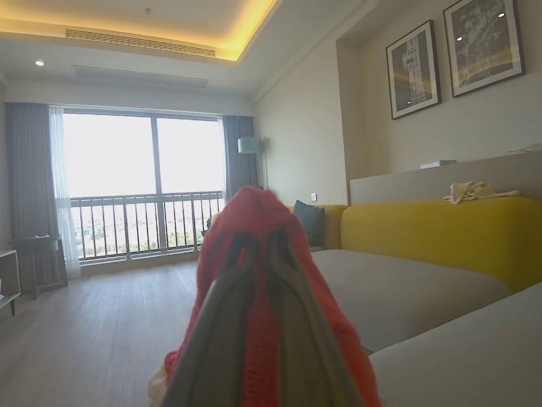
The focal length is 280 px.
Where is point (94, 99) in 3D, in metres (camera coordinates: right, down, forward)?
(-1.974, -1.162, 3.005)

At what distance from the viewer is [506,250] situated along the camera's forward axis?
44.86 inches

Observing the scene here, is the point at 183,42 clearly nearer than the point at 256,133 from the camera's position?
Yes

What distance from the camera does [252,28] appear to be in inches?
104.23

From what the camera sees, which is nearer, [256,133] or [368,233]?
[368,233]

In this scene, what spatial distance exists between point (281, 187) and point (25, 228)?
266.3 cm

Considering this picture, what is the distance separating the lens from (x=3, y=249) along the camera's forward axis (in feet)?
7.86

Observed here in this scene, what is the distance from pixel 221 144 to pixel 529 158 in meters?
3.18

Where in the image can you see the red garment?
[262, 225]

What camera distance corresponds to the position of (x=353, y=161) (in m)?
2.42

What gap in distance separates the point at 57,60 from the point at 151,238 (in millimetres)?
2097

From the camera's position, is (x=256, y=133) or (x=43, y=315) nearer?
(x=43, y=315)

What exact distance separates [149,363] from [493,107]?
234.6cm

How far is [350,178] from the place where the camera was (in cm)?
240.2

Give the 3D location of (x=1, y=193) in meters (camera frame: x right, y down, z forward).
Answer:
(-2.505, -0.090, 2.473)

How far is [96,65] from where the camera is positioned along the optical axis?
2.79 meters

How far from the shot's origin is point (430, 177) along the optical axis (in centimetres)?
169.7

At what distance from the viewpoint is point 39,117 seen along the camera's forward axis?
272.8cm
